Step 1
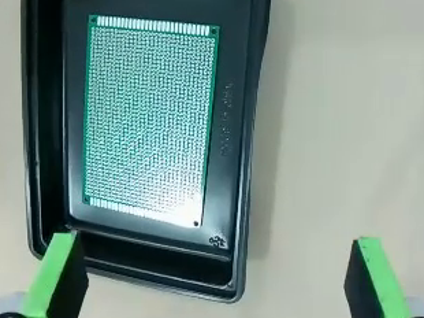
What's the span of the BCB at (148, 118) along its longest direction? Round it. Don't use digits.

Twelve centimetres.

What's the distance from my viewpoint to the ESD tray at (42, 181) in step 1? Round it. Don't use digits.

Twenty-nine centimetres.

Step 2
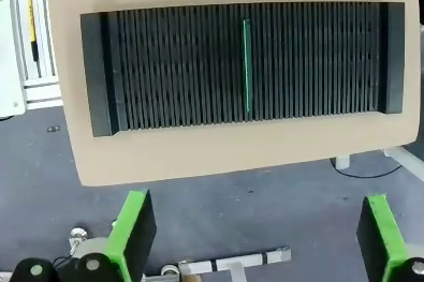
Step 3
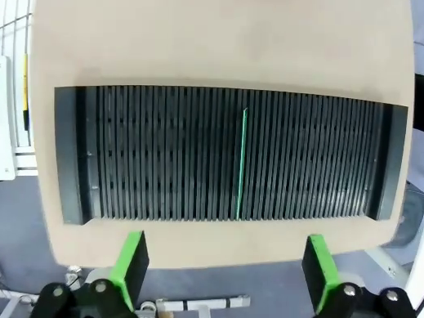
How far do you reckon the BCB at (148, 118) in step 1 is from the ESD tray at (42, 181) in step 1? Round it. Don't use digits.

Eight centimetres.

